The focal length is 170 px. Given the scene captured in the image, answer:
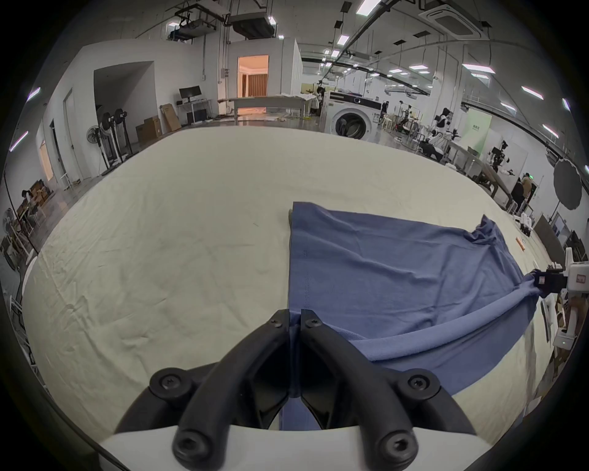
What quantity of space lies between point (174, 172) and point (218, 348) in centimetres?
42.6

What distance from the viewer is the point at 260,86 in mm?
4722

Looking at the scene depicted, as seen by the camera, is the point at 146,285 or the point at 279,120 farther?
the point at 279,120

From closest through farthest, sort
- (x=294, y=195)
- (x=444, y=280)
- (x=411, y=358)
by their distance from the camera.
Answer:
1. (x=411, y=358)
2. (x=444, y=280)
3. (x=294, y=195)

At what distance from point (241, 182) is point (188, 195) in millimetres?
110

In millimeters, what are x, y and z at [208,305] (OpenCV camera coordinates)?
(-90, 73, 158)

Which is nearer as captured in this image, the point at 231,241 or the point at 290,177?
the point at 231,241

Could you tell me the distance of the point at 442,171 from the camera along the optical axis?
648 mm

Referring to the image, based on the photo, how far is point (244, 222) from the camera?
24.9cm

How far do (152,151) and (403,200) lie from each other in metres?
0.919

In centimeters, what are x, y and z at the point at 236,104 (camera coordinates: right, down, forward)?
(-63.0, -142.5, 145.7)

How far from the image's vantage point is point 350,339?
0.471ft

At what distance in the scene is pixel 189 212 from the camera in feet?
0.838

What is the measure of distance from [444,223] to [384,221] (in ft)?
0.634

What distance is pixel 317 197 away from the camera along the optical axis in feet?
1.018

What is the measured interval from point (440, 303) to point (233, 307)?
0.862 ft

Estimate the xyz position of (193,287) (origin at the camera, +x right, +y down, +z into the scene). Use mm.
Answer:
(-114, 58, 169)

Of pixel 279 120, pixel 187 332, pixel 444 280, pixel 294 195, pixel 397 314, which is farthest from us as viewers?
pixel 279 120

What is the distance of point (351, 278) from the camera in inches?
7.72

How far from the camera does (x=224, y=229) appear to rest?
0.236 meters

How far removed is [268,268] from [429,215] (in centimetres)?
36.5

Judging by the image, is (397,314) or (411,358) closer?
(411,358)

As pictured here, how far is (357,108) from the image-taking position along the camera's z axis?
56.80 inches
